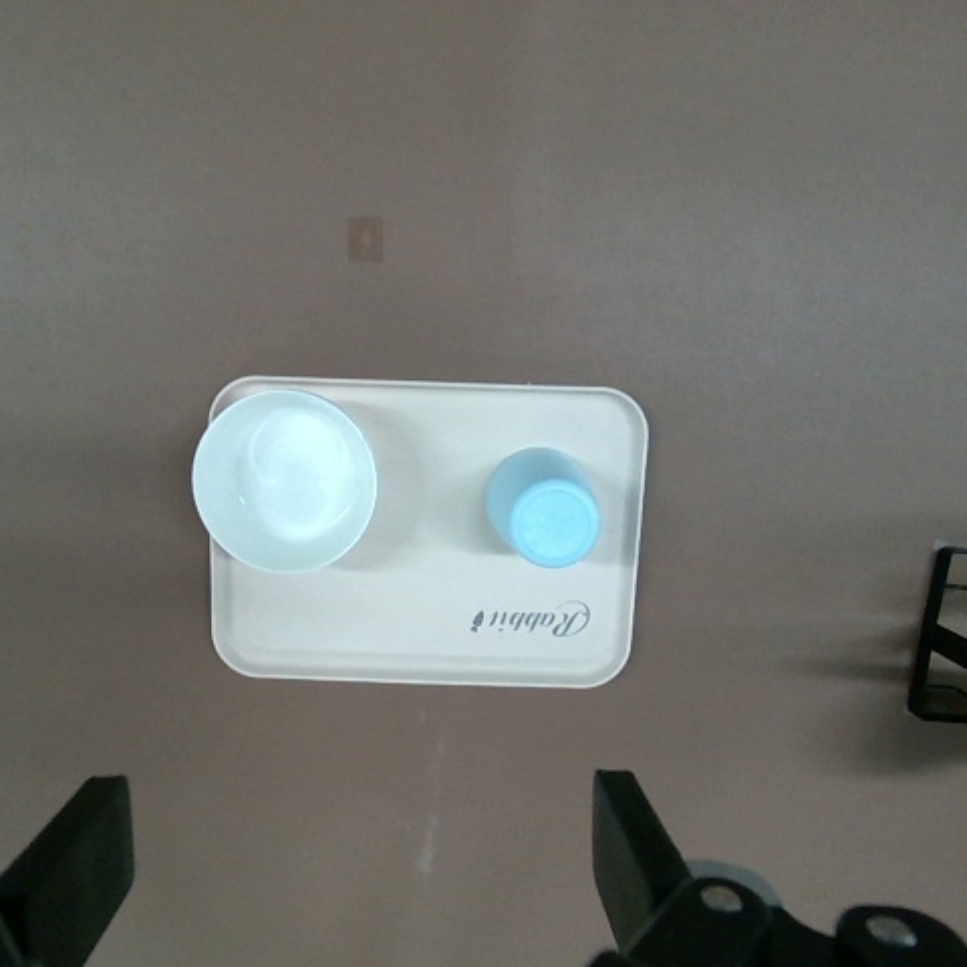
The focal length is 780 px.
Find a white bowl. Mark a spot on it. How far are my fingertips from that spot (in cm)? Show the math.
Where the fingertips would meet: pixel (366, 787), depth ≈ 16.4 cm
White bowl: pixel (285, 474), depth ≈ 54.3 cm
Forward = object depth − fingertip depth = 54.3 − 16.4 = 37.9 cm
Right of the fingertips ≈ -8.0 cm
Down from the fingertips ≈ -7.5 cm
Distance = √(forward² + right² + down²) = √(37.9² + (-8.0)² + (-7.5)²) = 39.5 cm
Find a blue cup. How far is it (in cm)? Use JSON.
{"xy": [540, 504], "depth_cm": 47.1}
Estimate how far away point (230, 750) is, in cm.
59.8
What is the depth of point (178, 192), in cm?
52.8
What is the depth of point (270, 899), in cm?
62.0
